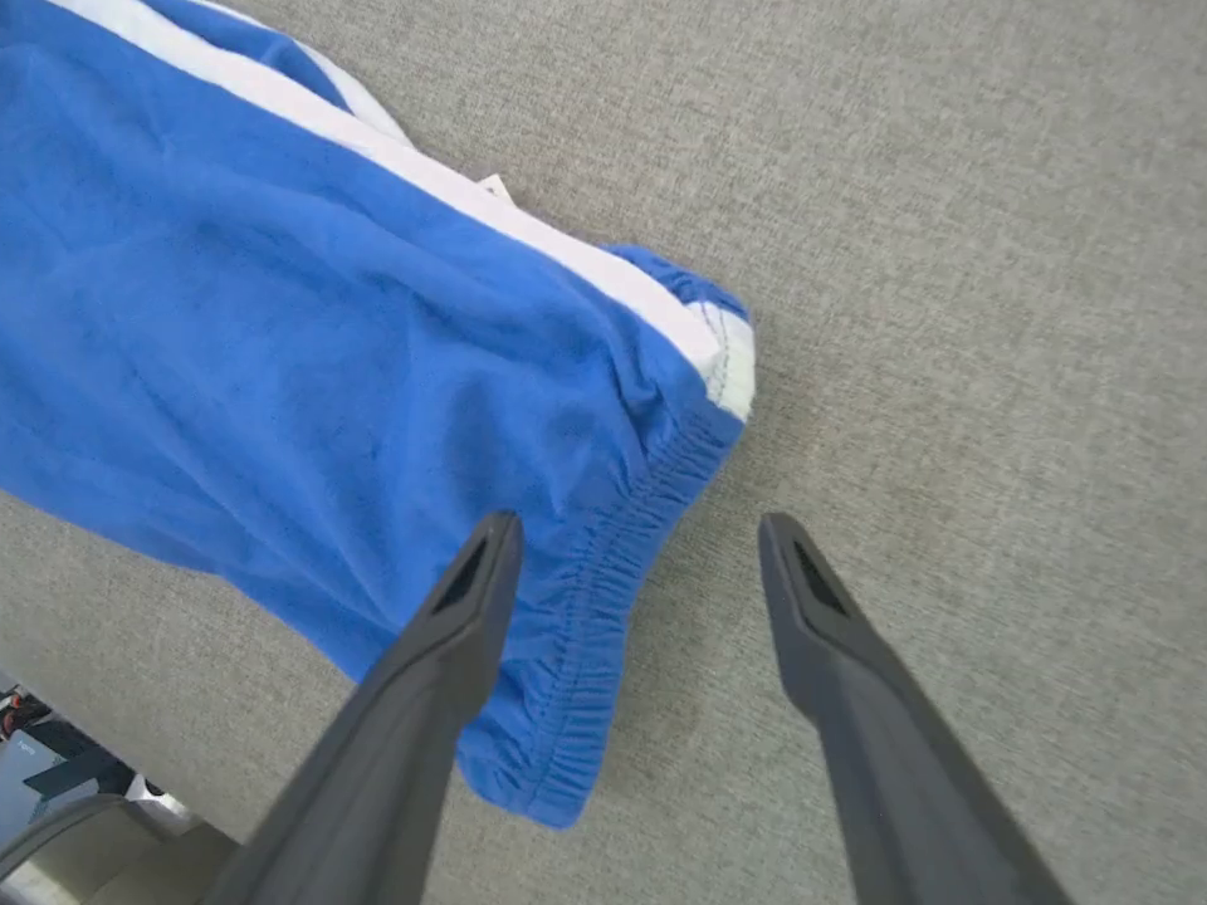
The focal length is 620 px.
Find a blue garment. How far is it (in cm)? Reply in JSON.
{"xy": [211, 322], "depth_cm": 17.0}
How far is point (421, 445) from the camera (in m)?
0.142
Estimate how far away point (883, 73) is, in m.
0.169
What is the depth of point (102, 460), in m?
0.178
